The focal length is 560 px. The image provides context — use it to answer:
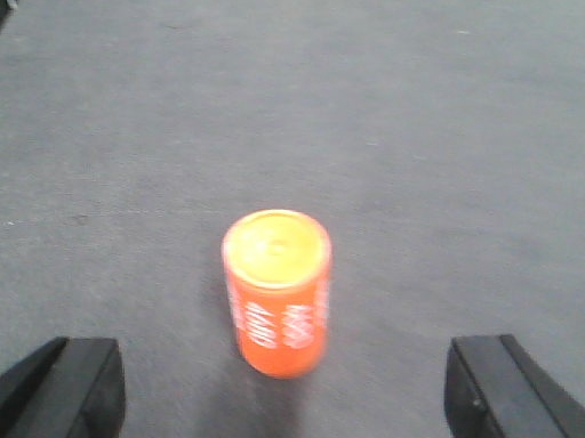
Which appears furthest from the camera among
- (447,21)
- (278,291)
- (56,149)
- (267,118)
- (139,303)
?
(447,21)

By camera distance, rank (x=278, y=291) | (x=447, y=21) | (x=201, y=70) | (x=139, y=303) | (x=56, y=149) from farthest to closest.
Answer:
(x=447, y=21) → (x=201, y=70) → (x=56, y=149) → (x=139, y=303) → (x=278, y=291)

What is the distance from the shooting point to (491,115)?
0.451m

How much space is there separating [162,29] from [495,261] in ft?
1.207

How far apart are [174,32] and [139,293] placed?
296 mm

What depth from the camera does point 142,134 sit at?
424 mm

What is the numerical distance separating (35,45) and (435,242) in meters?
0.394

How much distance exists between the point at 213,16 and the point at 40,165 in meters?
0.240

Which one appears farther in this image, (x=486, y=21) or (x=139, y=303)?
(x=486, y=21)

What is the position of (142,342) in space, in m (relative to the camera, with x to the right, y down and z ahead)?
(-0.082, 0.067, 0.304)

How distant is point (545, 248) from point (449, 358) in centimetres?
27.6

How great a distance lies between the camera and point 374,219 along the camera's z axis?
1.223ft

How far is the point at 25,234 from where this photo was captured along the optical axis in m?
0.356

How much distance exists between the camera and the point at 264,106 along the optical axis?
45.1 centimetres

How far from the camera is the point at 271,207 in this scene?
1.238 ft

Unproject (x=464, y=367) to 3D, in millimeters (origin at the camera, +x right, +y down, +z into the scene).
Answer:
(31, 27, 104)

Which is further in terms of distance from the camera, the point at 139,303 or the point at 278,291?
the point at 139,303

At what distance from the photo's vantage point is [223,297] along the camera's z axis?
326 millimetres

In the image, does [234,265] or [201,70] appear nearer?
[234,265]

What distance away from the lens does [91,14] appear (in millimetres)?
542

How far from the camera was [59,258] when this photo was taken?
1.126 ft

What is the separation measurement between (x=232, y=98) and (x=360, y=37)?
0.494ft

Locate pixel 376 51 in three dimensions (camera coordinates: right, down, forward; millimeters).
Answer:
(76, -152, 510)
